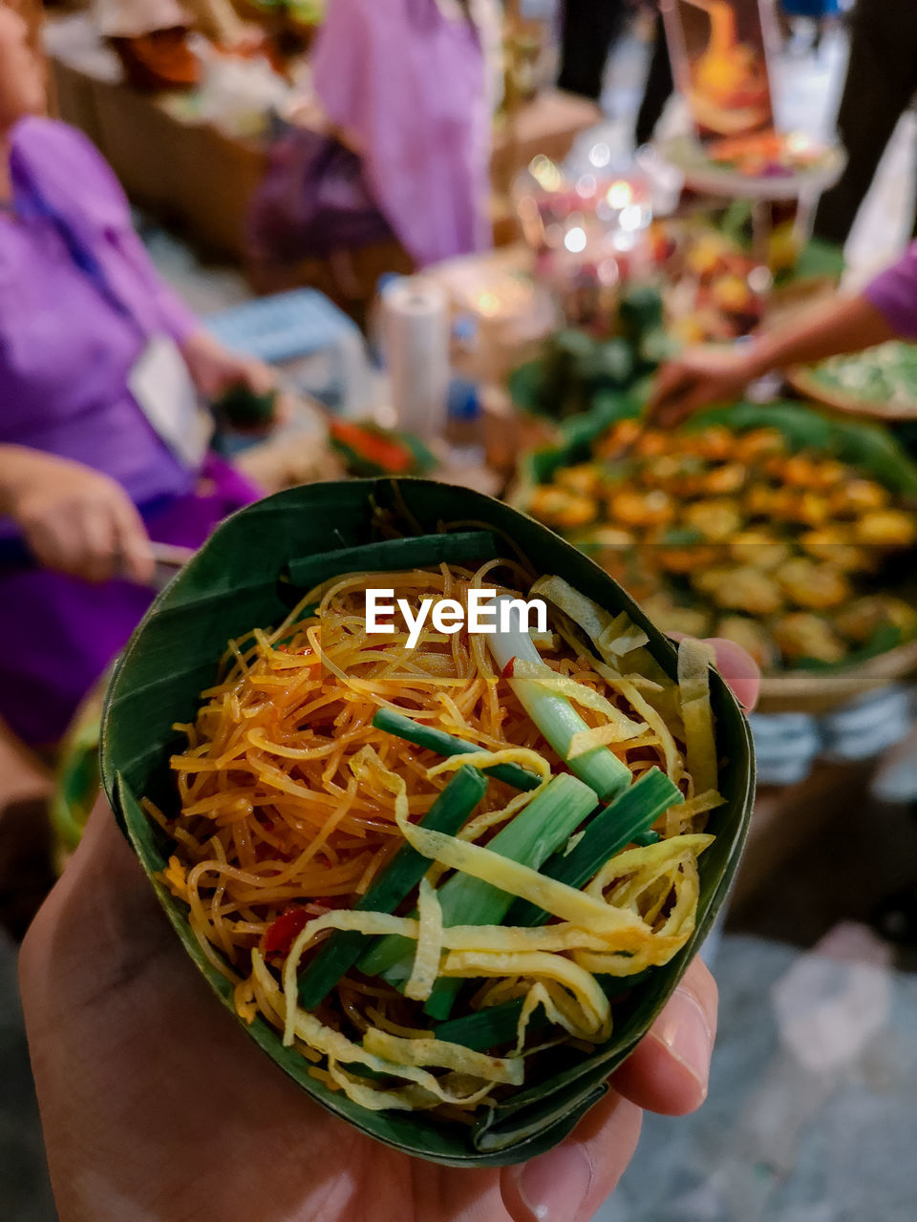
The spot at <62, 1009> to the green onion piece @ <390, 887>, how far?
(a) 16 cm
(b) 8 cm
(b)
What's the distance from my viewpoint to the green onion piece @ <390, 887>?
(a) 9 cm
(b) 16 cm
(b)
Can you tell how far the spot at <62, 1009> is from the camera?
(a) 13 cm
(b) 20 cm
(b)
